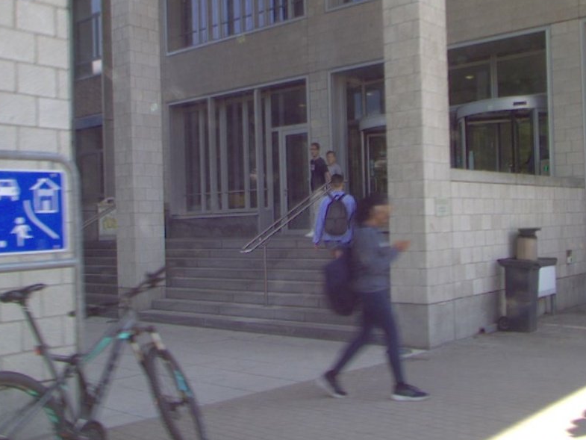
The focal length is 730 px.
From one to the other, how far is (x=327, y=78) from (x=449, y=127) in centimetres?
746

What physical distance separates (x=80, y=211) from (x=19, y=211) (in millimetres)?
372

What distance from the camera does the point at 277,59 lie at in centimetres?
1711

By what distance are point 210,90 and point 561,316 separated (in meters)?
10.6

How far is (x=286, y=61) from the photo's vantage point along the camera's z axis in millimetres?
16935

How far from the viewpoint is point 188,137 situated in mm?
20144

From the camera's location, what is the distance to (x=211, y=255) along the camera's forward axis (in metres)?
13.6

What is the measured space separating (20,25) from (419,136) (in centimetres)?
513

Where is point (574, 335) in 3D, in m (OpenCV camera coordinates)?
(3.55, 1.40, 9.49)

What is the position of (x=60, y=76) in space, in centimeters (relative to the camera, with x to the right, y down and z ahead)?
(-157, -93, 485)

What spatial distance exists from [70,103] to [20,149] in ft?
1.58

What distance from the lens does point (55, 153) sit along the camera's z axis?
4.80 meters

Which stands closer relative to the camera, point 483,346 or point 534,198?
point 483,346

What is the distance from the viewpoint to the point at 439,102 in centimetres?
889

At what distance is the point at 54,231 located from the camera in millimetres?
3843

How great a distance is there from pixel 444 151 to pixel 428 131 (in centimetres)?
42

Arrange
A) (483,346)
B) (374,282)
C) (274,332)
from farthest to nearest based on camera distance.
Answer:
1. (274,332)
2. (483,346)
3. (374,282)

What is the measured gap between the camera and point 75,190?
12.9 feet

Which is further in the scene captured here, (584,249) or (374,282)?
(584,249)

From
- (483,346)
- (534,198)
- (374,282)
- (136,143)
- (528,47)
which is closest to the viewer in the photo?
(374,282)

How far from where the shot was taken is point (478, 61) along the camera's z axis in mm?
15327

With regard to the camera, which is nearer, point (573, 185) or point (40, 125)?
point (40, 125)

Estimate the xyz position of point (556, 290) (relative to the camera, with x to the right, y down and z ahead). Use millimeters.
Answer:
(3940, 1019, 11229)
